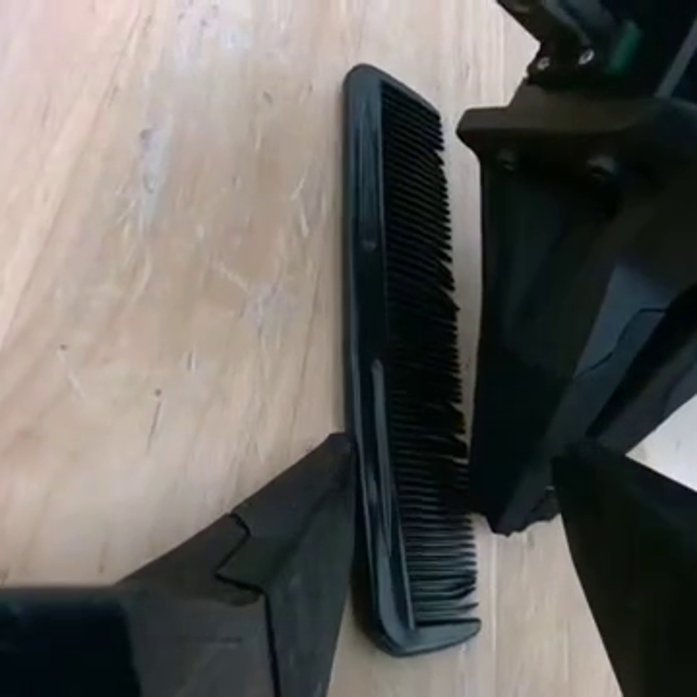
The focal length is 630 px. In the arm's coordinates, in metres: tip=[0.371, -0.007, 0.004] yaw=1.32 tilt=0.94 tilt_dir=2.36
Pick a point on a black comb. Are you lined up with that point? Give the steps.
Black comb: pixel (395, 349)
Where the gripper would land if lowered vertically: (428, 468)
Gap right in the image ≈ -0.009 m
Gap up in the image ≈ 0.022 m
Image right, in the arm's axes = (cos(yaw), sin(yaw)) = (cos(1.32), sin(1.32)) = (0.248, 0.969)
Image up, in the arm's axes = (-sin(yaw), cos(yaw)) = (-0.969, 0.248)
Move = gap right * image right + gap up * image up = -0.009 * (0.248, 0.969) + 0.022 * (-0.969, 0.248) = (-0.024, -0.003) m
Target = tip + move = (0.371, -0.007) + (-0.024, -0.003) = (0.347, -0.010) m
Length of the move = sqrt((-0.024)^2 + (-0.003)^2) = 0.024 m
Lined up (within 0.02 m)? 0.024 >= 0.02, so no
